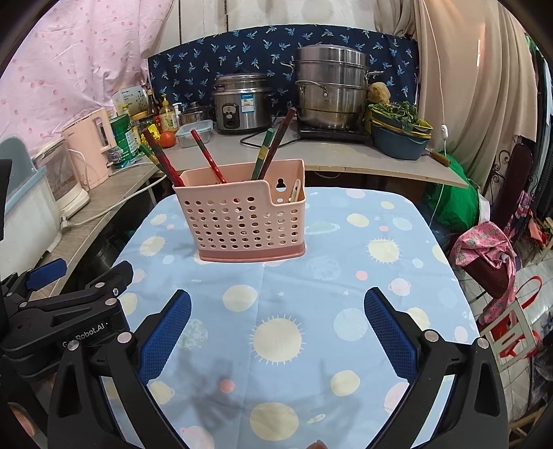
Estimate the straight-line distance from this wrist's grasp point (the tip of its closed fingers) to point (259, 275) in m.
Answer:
0.204

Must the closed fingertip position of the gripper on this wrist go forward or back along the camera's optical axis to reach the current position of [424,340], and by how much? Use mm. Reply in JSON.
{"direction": "back", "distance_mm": 69}

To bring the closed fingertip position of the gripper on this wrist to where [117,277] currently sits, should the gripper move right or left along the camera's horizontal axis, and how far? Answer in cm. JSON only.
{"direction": "left", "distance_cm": 11.0}

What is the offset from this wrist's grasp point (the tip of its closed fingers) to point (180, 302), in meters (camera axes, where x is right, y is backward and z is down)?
(-0.050, 0.033, -0.001)

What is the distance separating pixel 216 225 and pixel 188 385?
23.0 centimetres

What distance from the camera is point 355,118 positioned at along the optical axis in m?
0.671

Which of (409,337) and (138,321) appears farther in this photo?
(138,321)

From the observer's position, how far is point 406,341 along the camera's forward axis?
2.56 inches

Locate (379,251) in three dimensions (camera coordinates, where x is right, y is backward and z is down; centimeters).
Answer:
(17.9, -34.7, 3.4)

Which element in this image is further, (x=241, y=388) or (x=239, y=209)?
(x=239, y=209)

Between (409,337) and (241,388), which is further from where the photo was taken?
(241,388)

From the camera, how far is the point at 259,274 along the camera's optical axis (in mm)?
330

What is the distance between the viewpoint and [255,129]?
2.618 ft

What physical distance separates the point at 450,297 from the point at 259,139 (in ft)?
2.473

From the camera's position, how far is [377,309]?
0.308ft

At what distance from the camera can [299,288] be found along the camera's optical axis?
0.999 feet

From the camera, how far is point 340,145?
2.274 feet

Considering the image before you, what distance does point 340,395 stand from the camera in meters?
0.184

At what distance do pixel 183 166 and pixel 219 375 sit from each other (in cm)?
58.8

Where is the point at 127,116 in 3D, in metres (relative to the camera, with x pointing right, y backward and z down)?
(-0.568, -0.568, -0.434)

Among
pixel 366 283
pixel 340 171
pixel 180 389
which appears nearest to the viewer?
pixel 180 389

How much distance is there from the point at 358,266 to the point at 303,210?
0.423 feet

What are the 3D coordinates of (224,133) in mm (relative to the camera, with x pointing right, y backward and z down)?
(-230, -838, -425)

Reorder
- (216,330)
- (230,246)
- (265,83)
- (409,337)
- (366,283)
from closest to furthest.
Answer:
(409,337), (216,330), (366,283), (230,246), (265,83)

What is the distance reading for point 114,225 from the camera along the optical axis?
1.775ft

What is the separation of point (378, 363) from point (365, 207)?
33.6 centimetres

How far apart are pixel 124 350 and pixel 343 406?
234 millimetres
